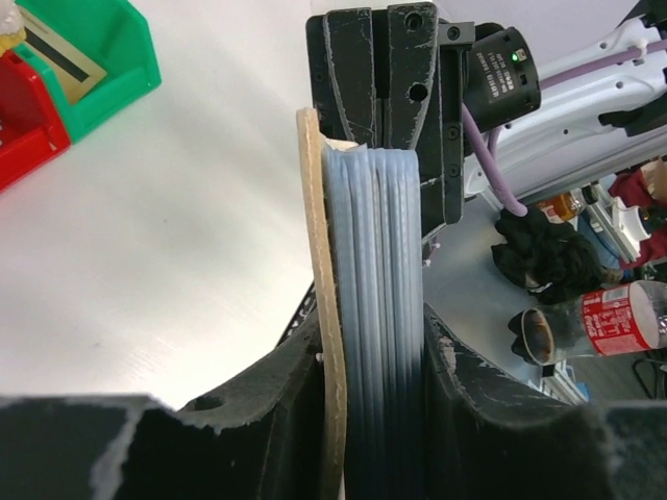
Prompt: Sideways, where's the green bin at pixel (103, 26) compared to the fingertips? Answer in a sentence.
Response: For the fingers to line up with the green bin at pixel (103, 26), the hand should shift 10.1in left.

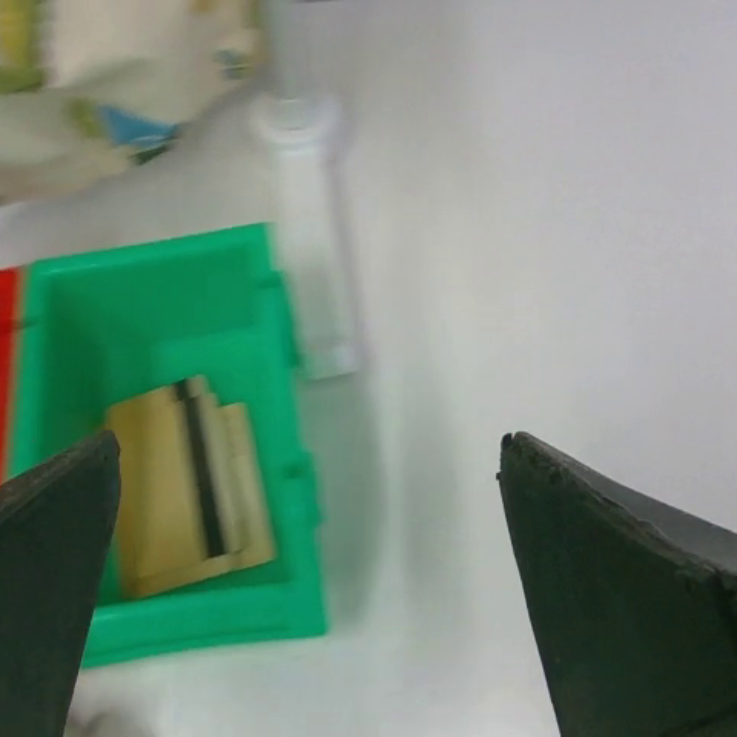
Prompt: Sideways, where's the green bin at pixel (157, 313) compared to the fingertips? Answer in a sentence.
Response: For the fingers to line up with the green bin at pixel (157, 313), the hand should shift 3.2in left.

